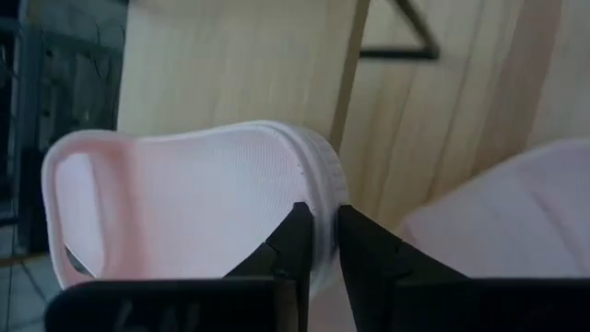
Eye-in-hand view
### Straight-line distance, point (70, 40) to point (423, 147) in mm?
2784

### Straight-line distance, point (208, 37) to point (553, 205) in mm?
227

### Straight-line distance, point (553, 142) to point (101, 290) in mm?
252

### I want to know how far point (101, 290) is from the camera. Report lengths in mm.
35

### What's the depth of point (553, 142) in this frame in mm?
195

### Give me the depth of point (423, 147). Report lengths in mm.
241

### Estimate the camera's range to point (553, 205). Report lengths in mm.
172

